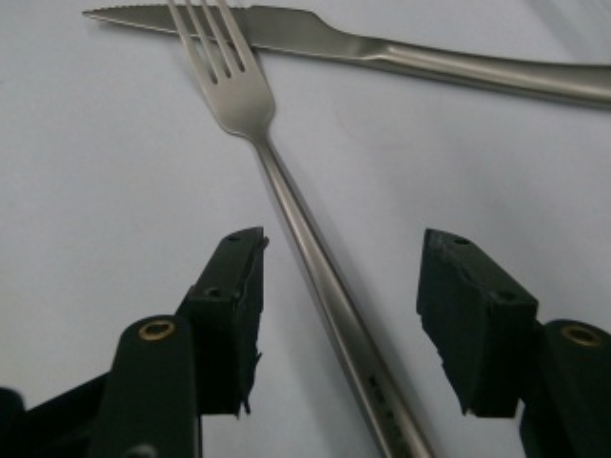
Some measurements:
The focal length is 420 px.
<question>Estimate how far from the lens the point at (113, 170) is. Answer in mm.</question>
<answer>159 millimetres</answer>
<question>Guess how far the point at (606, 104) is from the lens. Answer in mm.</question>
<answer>143 millimetres</answer>
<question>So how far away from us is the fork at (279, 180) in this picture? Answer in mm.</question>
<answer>149 millimetres</answer>
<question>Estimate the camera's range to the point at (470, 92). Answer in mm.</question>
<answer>152 millimetres</answer>
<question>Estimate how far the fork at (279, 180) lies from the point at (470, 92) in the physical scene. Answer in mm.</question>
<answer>77 millimetres</answer>
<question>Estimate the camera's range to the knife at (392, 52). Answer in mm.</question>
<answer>155 millimetres</answer>
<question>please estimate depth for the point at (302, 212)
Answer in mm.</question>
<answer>146 millimetres</answer>
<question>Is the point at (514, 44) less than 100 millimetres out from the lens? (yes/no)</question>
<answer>No</answer>
